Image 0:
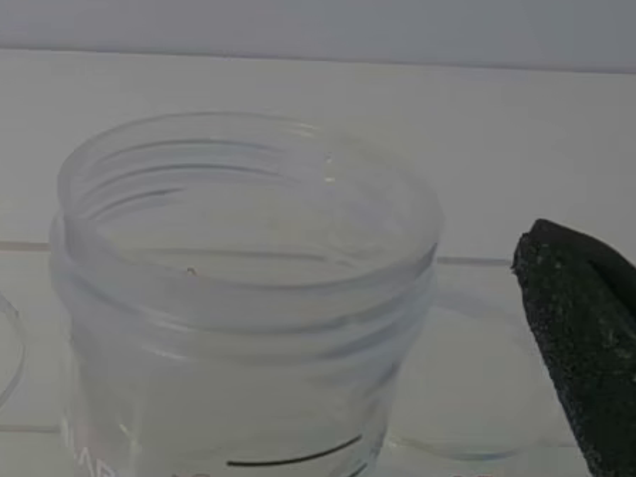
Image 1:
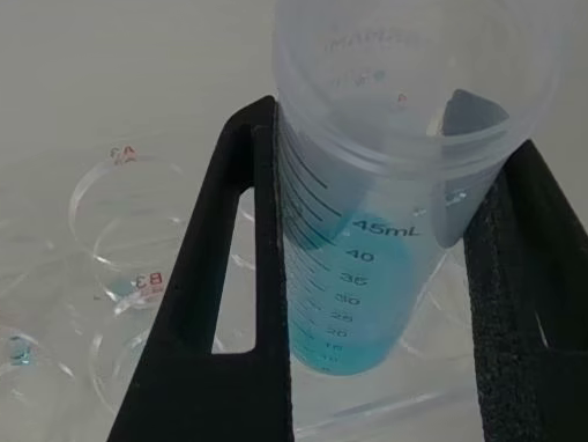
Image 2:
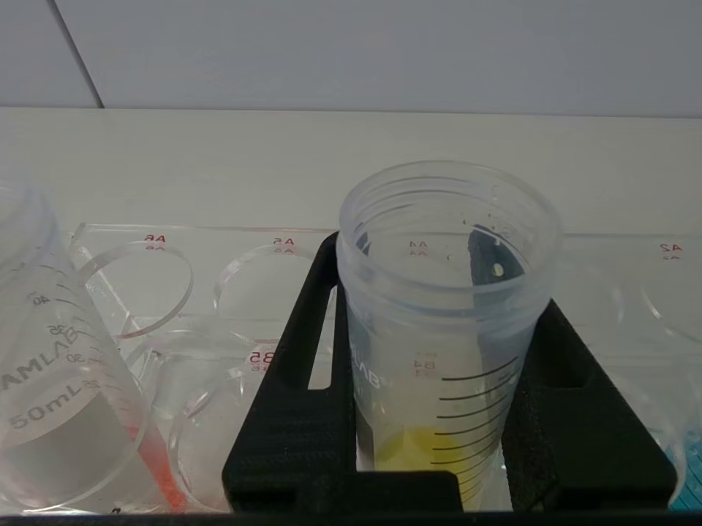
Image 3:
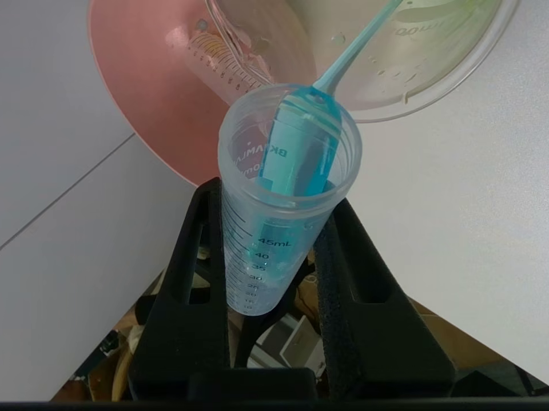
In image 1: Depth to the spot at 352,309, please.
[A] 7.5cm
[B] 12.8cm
B
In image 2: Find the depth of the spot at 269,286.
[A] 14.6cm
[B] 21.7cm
B
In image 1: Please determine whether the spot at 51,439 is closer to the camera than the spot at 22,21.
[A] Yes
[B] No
A
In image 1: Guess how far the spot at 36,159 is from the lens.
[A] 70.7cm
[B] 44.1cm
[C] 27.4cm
C
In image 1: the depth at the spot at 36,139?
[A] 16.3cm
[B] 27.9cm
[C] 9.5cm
B
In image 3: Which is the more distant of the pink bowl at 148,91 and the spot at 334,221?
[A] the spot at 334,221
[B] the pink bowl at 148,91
B
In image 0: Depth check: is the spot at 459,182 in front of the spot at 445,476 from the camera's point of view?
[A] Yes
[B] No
B
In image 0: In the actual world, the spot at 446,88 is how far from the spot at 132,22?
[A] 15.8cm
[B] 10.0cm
A
